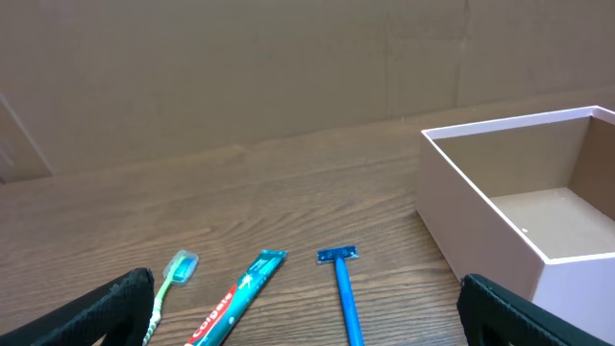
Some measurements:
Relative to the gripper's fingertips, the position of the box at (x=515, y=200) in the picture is higher.
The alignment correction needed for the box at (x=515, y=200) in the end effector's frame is 24.4 cm to the right and 11.7 cm down.
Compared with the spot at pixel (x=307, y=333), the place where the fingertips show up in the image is higher.
